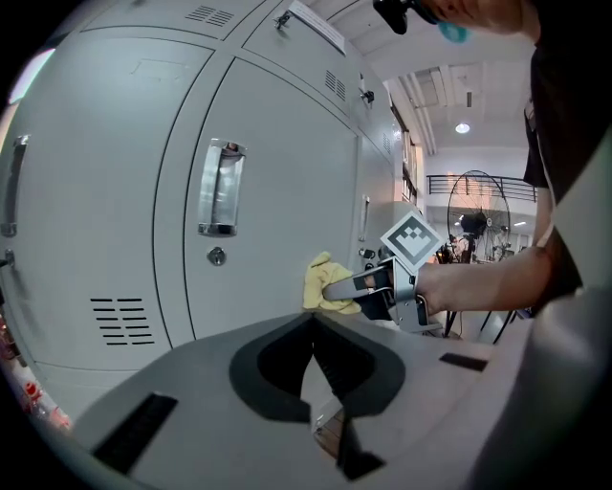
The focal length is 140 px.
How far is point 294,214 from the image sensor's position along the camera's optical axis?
0.21 m

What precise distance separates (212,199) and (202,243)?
1.92 inches

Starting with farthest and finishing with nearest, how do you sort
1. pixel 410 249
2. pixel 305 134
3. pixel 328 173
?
pixel 328 173 > pixel 305 134 > pixel 410 249

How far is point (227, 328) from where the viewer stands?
0.16 metres

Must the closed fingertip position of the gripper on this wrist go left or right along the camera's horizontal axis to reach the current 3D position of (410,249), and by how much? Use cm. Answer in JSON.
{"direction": "right", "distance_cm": 12.2}

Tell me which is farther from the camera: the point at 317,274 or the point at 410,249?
the point at 317,274

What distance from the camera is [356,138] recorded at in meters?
0.29

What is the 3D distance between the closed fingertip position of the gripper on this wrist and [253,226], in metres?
0.12

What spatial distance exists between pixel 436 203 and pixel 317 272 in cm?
548.3

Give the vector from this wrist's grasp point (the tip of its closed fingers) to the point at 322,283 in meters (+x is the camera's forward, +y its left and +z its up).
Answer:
(0.124, -0.015, -0.010)

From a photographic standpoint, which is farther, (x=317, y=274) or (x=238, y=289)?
(x=317, y=274)

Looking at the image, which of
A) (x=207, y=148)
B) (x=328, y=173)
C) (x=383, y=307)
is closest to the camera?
(x=207, y=148)

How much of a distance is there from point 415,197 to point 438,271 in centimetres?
503.6

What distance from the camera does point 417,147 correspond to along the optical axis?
12.036 feet

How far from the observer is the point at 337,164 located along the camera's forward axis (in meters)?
0.26

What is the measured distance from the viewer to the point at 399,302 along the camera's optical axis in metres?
0.17

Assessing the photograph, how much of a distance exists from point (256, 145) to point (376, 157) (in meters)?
0.36

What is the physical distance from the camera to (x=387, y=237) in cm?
18.1

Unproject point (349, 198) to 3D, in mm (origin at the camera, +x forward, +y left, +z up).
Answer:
(298, -87, 101)

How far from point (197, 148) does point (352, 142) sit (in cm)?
30.9

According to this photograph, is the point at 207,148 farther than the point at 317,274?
No

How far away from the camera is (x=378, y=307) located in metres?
0.23

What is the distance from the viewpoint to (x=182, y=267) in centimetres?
12.2

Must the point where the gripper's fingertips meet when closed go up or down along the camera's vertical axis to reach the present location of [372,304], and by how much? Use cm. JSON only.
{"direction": "down", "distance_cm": 5.3}

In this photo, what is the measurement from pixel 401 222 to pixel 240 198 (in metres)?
0.21

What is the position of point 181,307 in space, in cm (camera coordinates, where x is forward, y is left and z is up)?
(12.2, 14.2, -6.9)

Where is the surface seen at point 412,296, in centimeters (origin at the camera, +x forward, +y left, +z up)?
(15.9, -13.4, -6.6)
